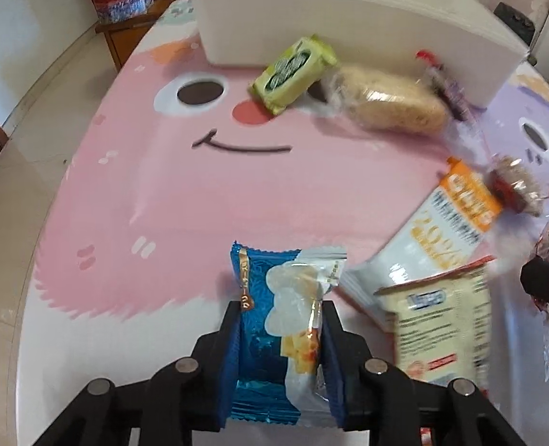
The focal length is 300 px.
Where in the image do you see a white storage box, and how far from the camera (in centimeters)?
[345, 31], 19.7 centimeters

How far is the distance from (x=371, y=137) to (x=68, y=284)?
232 mm

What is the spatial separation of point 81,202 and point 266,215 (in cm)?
13.5

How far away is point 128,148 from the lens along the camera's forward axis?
0.664 feet

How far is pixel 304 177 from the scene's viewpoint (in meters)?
0.185

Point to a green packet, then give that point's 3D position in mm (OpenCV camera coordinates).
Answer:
[292,72], at (13, -111, 198)

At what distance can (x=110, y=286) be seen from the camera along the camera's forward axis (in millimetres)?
150

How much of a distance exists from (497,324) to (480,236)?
5.6cm

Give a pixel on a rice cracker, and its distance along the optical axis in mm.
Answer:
[393,106], 184 mm

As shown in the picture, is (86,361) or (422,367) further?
(86,361)

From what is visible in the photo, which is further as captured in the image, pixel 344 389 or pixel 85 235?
pixel 85 235

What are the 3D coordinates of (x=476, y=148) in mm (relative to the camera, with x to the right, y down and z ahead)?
(173, -66, 204)

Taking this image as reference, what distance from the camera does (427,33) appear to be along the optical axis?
0.178m

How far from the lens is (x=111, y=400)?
2.32 inches

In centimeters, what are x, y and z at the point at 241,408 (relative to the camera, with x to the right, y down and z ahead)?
(-1.3, 6.9, 9.4)

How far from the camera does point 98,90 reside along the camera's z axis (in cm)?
137.7

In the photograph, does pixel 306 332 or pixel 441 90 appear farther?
pixel 441 90

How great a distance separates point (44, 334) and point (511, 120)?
1.490ft

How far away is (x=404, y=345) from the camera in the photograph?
10.8 centimetres

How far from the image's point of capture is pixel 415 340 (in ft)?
0.357
